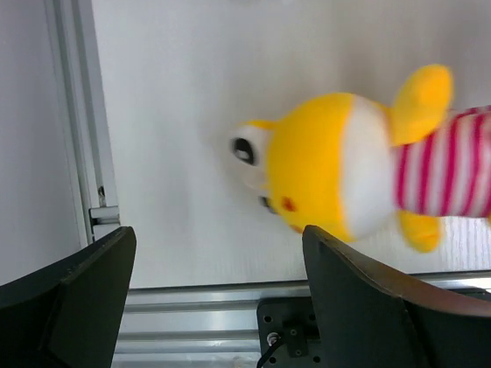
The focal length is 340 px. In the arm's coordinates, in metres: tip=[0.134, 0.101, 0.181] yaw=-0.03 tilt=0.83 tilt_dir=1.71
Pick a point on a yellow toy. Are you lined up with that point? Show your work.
Yellow toy: pixel (346, 163)
Going straight down, the gripper lands at: (255, 202)
Error right in the picture ≈ 0.063 m
Error up in the picture ≈ 0.032 m
Picture right, in the arm's axes = (cos(yaw), sin(yaw)) = (cos(-0.03), sin(-0.03)) = (1.000, -0.030)
Picture up, in the arm's axes = (-sin(yaw), cos(yaw)) = (0.030, 1.000)
Move = error right * picture right + error up * picture up = 0.063 * (1.000, -0.030) + 0.032 * (0.030, 1.000) = (0.064, 0.030) m
Target = tip + move = (0.134, 0.101) + (0.064, 0.030) = (0.198, 0.131) m
Length of the move = sqrt(0.064^2 + 0.030^2) = 0.071 m
Lined up (within 0.02 m)? 0.071 >= 0.02, so no
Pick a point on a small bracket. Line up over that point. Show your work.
Small bracket: pixel (285, 317)
Going straight down, the gripper lands at: (255, 202)
Error right in the picture ≈ 0.027 m
Error up in the picture ≈ -0.107 m
Picture right, in the arm's axes = (cos(yaw), sin(yaw)) = (cos(-0.03), sin(-0.03)) = (1.000, -0.030)
Picture up, in the arm's axes = (-sin(yaw), cos(yaw)) = (0.030, 1.000)
Move = error right * picture right + error up * picture up = 0.027 * (1.000, -0.030) + (-0.107) * (0.030, 1.000) = (0.024, -0.108) m
Target = tip + move = (0.134, 0.101) + (0.024, -0.108) = (0.158, -0.007) m
Length of the move = sqrt(0.024^2 + (-0.108)^2) = 0.111 m
Lined up already (within 0.02 m)? 0.111 >= 0.02, so no
